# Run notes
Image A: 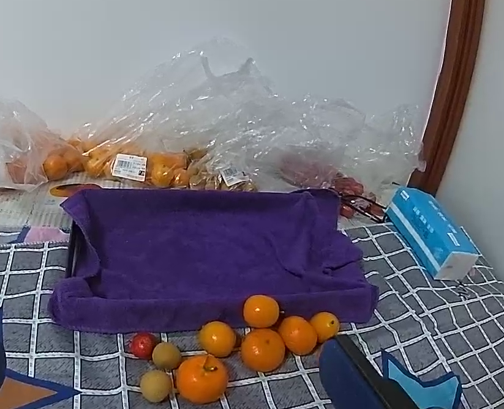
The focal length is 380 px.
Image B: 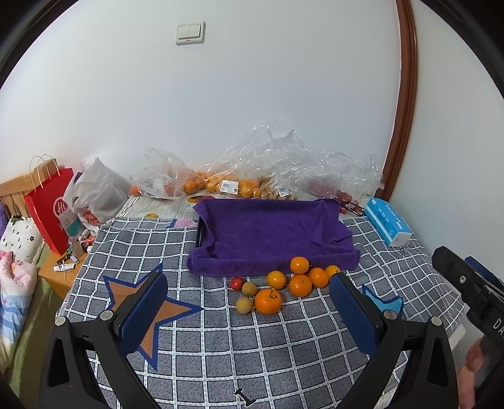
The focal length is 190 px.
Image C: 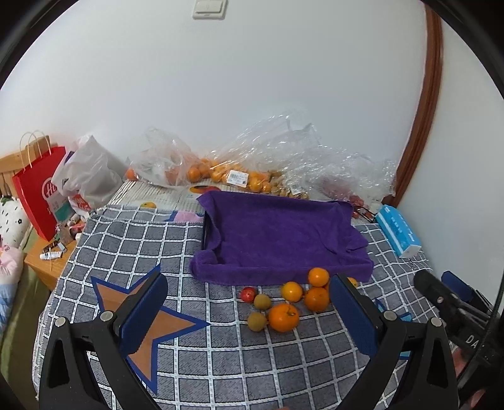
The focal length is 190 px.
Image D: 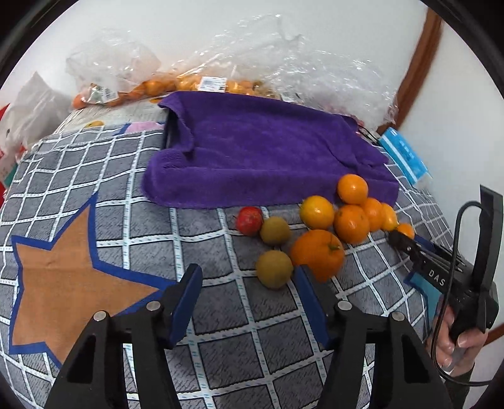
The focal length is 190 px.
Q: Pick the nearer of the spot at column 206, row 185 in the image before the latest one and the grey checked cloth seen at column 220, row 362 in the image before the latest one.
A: grey checked cloth seen at column 220, row 362 in the image before the latest one
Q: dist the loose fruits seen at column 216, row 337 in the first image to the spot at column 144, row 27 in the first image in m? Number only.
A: 0.487
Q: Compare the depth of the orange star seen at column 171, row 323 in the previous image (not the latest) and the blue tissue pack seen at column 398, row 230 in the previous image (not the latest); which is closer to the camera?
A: orange star
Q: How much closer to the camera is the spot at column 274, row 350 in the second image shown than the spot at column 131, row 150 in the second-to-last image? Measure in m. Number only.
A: 0.291
